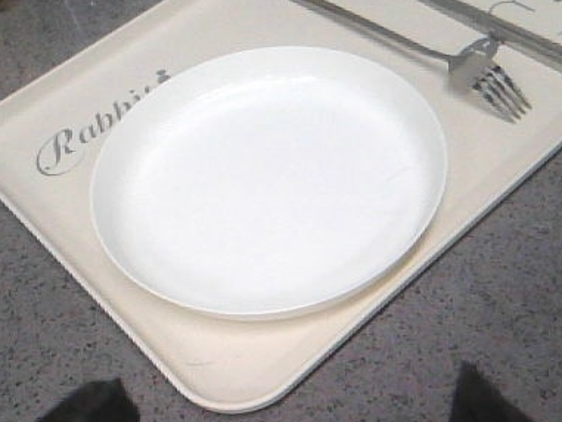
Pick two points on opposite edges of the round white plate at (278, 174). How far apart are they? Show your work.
Actual size ≈ 18.1 cm
Edge pixels: (92, 183), (444, 183)
Apparent size = 444 - 92 = 352 px
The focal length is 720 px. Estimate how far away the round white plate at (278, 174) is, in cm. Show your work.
Distance = focal length · actual size / apparent size = 720 · 18.1 / 352 = 37.0 cm
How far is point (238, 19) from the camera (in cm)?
47.7
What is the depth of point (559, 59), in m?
0.41
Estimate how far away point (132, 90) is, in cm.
44.9
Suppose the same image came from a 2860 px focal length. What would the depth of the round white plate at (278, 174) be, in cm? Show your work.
Distance = focal length · actual size / apparent size = 2860 · 18.1 / 352 = 147.1 cm
